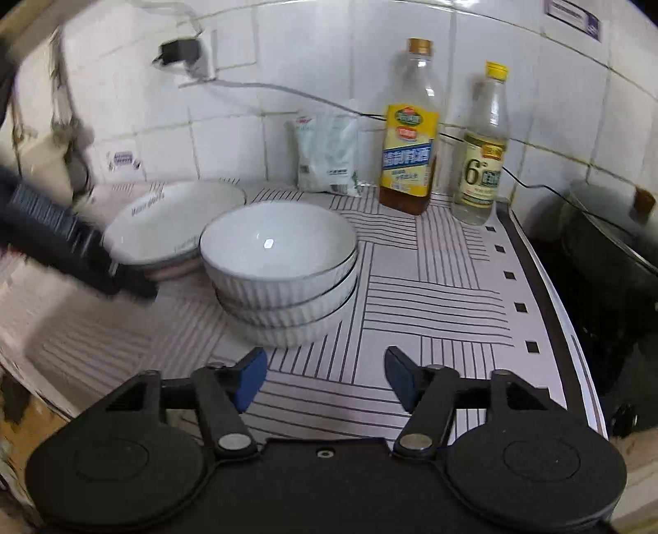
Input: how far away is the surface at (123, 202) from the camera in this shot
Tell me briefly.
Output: Maybe 507 millimetres.
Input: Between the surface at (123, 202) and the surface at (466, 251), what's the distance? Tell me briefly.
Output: I'd say 621 millimetres.
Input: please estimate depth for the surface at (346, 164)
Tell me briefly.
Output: Approximately 443 millimetres.
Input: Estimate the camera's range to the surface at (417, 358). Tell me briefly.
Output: 256 millimetres or so.
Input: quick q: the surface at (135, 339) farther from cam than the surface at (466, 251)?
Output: No
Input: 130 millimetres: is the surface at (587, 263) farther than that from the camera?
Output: Yes
